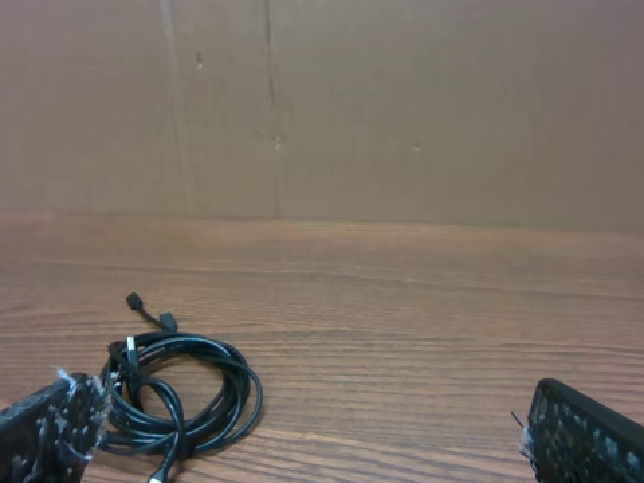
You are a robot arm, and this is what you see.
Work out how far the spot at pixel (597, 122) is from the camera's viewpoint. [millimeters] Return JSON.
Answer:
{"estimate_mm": 537}
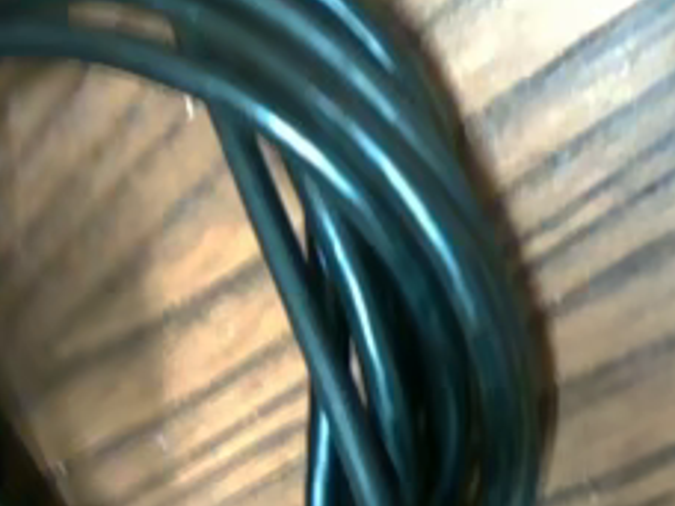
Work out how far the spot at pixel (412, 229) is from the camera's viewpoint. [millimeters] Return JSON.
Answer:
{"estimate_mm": 102}
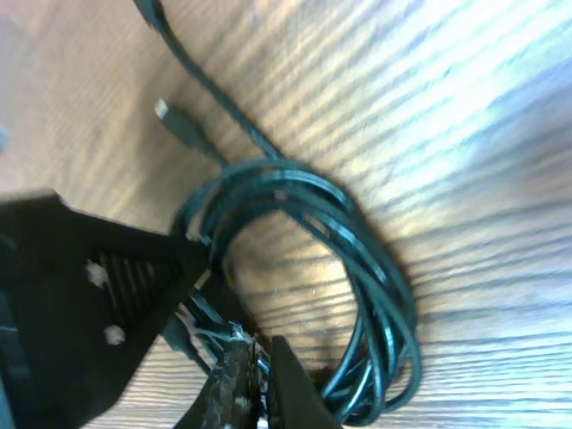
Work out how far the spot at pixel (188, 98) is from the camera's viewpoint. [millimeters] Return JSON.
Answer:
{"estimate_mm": 196}
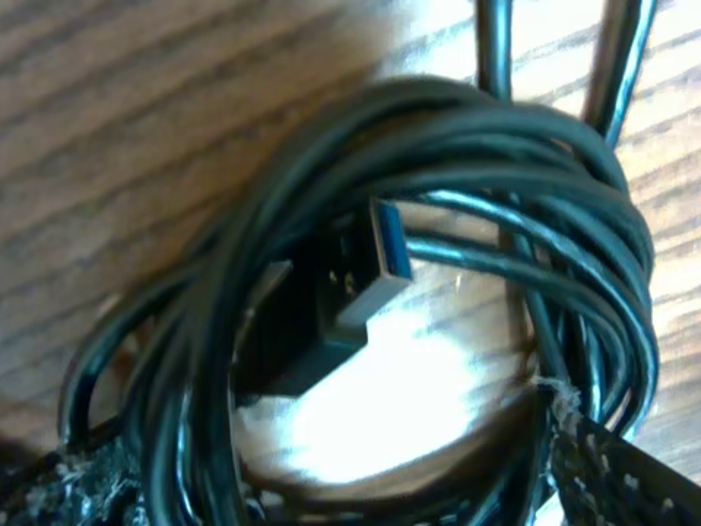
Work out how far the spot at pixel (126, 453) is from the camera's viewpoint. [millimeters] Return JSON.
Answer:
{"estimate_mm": 82}
